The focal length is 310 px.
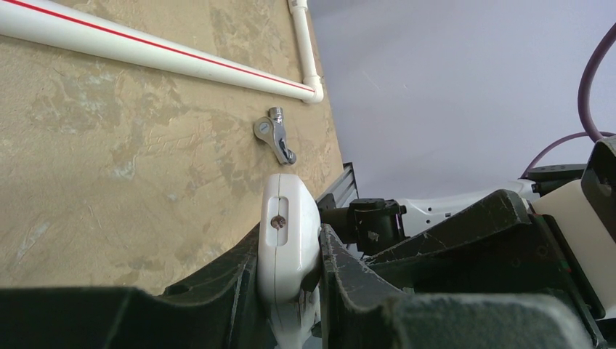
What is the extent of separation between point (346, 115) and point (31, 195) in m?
0.666

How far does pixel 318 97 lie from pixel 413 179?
0.338 m

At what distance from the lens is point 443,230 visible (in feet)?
0.567

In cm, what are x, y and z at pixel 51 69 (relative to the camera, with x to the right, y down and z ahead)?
(-16.4, -6.7, 19.3)

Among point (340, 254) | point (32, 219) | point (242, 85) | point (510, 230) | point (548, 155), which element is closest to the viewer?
point (340, 254)

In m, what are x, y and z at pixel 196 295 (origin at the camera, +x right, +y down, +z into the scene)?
(-0.025, 0.025, 0.066)

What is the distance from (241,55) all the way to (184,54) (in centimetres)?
14.2

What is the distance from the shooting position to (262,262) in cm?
10.1

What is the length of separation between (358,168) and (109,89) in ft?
2.078

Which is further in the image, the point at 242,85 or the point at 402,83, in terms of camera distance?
the point at 402,83

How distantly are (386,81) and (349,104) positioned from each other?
0.102 m

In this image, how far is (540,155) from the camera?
65.4cm

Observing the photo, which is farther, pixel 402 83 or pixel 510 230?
pixel 402 83

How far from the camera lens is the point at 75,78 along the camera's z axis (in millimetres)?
205

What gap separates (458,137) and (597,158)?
60.7 centimetres

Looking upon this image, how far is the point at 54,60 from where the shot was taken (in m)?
0.195

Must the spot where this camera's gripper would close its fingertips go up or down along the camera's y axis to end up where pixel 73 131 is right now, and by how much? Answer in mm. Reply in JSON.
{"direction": "up", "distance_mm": 54}

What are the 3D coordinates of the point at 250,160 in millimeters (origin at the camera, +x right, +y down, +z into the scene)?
(-77, -21, 388)

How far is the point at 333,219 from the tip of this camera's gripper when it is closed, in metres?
0.358

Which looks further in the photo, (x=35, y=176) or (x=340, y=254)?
(x=35, y=176)

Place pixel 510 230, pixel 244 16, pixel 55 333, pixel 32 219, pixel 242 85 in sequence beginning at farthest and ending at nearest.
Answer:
1. pixel 244 16
2. pixel 242 85
3. pixel 32 219
4. pixel 510 230
5. pixel 55 333

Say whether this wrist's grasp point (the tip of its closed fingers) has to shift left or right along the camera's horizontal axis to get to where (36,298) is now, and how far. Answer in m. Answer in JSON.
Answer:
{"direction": "left", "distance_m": 0.021}

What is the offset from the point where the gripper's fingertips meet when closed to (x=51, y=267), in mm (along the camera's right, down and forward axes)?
(-144, 28, 30)

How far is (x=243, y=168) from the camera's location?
1.214 ft

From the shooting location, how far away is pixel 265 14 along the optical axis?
1.578 ft

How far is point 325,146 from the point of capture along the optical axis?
658 millimetres

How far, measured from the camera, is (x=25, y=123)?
6.95 inches
